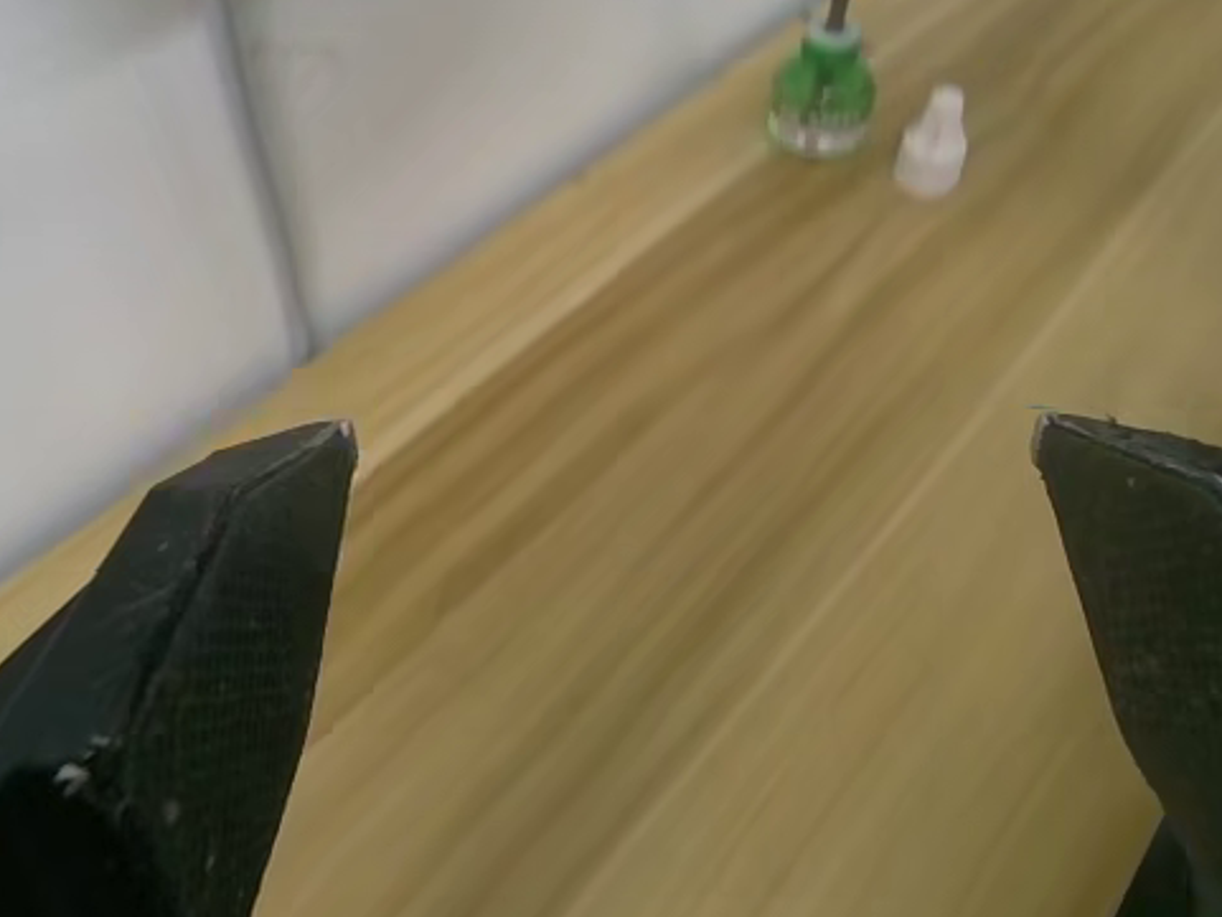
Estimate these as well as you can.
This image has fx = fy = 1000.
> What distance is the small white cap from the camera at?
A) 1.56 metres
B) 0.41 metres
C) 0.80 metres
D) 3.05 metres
B) 0.41 metres
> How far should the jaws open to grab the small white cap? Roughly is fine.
0.03 metres
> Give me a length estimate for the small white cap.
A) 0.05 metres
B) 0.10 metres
A) 0.05 metres
